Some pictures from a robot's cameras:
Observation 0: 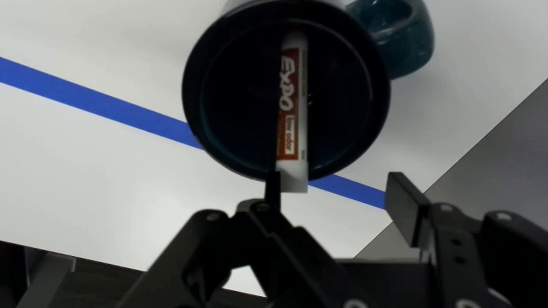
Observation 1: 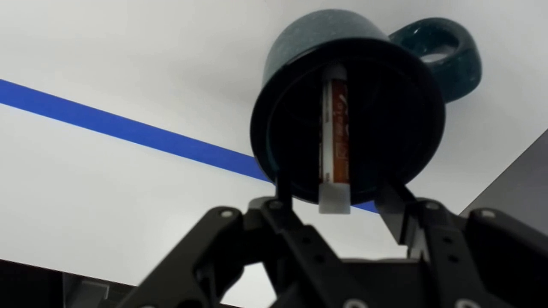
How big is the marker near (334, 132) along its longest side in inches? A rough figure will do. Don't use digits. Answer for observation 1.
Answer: four inches
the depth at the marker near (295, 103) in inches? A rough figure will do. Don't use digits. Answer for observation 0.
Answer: seven inches
